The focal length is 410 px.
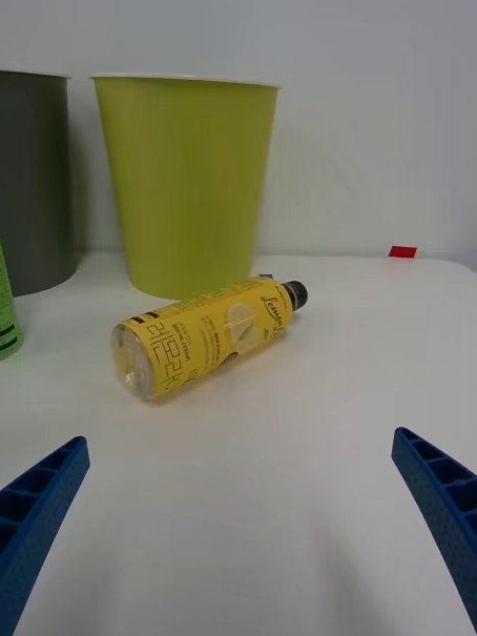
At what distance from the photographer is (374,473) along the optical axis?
268mm

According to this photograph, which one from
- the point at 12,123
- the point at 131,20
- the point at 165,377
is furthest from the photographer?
the point at 131,20

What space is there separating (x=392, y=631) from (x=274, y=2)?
60.6cm

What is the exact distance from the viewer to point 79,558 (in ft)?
0.686

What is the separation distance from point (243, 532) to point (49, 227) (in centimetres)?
39.7

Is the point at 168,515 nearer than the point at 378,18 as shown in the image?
Yes

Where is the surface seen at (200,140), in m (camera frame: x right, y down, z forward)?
(-0.036, -0.170, 0.395)

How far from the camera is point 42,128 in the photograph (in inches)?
16.65

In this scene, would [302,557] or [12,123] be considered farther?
[12,123]

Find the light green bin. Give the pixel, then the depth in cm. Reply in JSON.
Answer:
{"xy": [188, 182], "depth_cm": 41.7}

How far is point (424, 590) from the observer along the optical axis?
0.202 metres

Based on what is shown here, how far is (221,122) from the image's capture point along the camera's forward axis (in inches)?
15.36

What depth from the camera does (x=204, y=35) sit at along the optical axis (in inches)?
19.85

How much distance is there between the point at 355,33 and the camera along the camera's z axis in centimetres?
51.5

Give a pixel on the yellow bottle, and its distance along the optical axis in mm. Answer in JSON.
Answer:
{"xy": [205, 337], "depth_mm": 319}

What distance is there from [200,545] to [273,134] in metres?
0.517

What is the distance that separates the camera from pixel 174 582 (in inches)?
7.89

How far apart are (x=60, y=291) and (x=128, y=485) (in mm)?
314

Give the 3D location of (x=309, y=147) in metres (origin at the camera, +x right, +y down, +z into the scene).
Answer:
(0.100, -0.239, 0.580)
